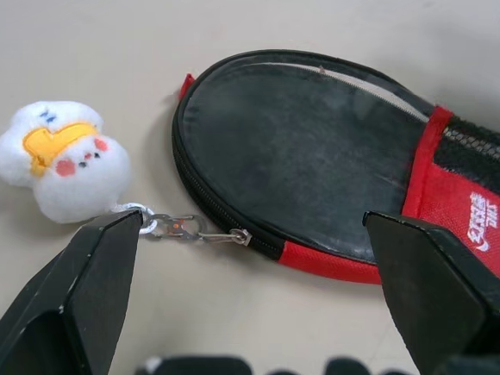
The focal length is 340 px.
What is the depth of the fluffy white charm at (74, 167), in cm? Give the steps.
Real span ≈ 6.3 cm
Edge pixels: (13, 115), (117, 203)
Span in pixels = √((117 − 13)² + (203 − 115)²) = 136 px
Distance from the camera = focal length × real span ÷ span in pixels = 340 × 6.3 ÷ 136 = 15.8 cm
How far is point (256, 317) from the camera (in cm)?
15.5
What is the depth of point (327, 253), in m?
0.166
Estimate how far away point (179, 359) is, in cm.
5.6
